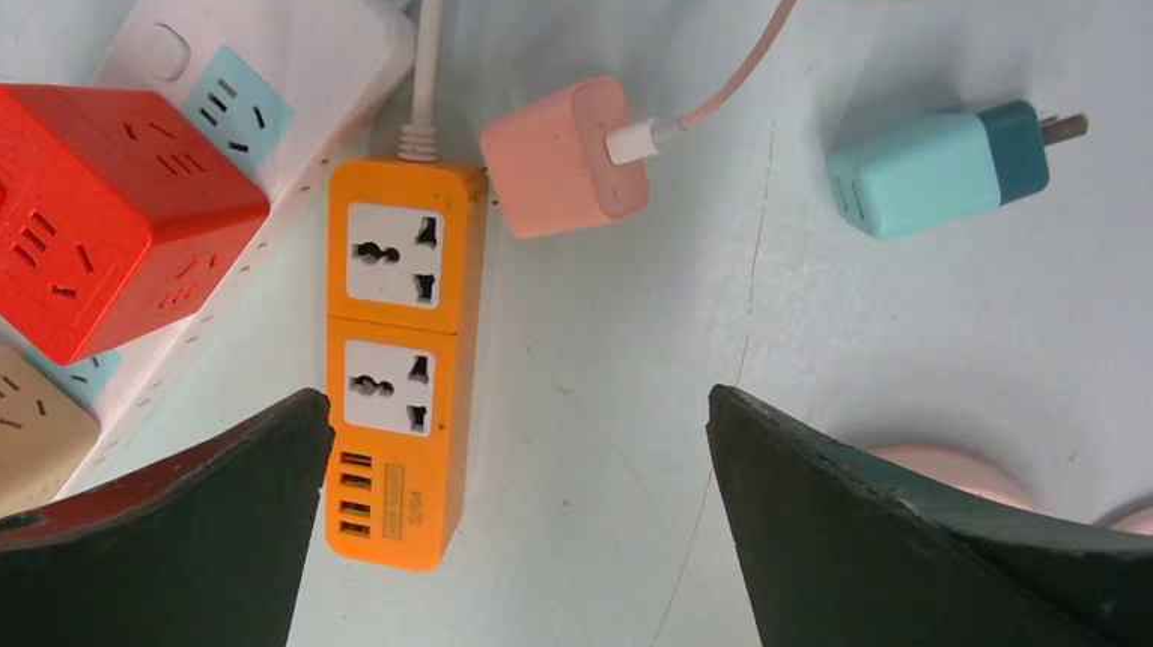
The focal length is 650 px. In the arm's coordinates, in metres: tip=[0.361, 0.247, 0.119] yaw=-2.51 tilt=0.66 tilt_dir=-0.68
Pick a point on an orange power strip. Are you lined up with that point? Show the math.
Orange power strip: pixel (405, 206)
Where the gripper would land if it went straight down: (573, 306)
Error right in the image ≈ -0.053 m
Error up in the image ≈ 0.040 m
Image right, in the arm's axes = (cos(yaw), sin(yaw)) = (cos(-2.51), sin(-2.51)) = (-0.807, -0.590)
Image up, in the arm's axes = (-sin(yaw), cos(yaw)) = (0.590, -0.807)
Move = error right × image right + error up × image up = -0.053 × (-0.807, -0.590) + 0.040 × (0.590, -0.807) = (0.066, -0.001) m
New position = tip + move = (0.361, 0.247) + (0.066, -0.001) = (0.427, 0.246) m
Length of the move = √(0.066² + (-0.001)²) = 0.066 m
Lined up (within 0.02 m)? 0.066 ≥ 0.02, so no
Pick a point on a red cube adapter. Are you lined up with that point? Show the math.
Red cube adapter: pixel (91, 218)
Where the gripper would land if it went straight down: (573, 306)
Error right in the image ≈ -0.118 m
Error up in the image ≈ 0.040 m
Image right, in the arm's axes = (cos(yaw), sin(yaw)) = (cos(-2.51), sin(-2.51)) = (-0.807, -0.590)
Image up, in the arm's axes = (-sin(yaw), cos(yaw)) = (0.590, -0.807)
Move = error right × image right + error up × image up = -0.118 × (-0.807, -0.590) + 0.040 × (0.590, -0.807) = (0.119, 0.037) m
New position = tip + move = (0.361, 0.247) + (0.119, 0.037) = (0.480, 0.284) m
Length of the move = √(0.119² + 0.037²) = 0.125 m
Lined up (within 0.02 m)? 0.125 ≥ 0.02, so no
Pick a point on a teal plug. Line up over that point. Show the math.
Teal plug: pixel (955, 164)
Where the gripper would land if it went straight down: (573, 306)
Error right in the image ≈ 0.108 m
Error up in the image ≈ 0.053 m
Image right, in the arm's axes = (cos(yaw), sin(yaw)) = (cos(-2.51), sin(-2.51)) = (-0.807, -0.590)
Image up, in the arm's axes = (-sin(yaw), cos(yaw)) = (0.590, -0.807)
Move = error right × image right + error up × image up = 0.108 × (-0.807, -0.590) + 0.053 × (0.590, -0.807) = (-0.056, -0.106) m
New position = tip + move = (0.361, 0.247) + (-0.056, -0.106) = (0.305, 0.141) m
Length of the move = √((-0.056)² + (-0.106)²) = 0.120 m
Lined up to begin with (within 0.02 m)? 0.120 ≥ 0.02, so no
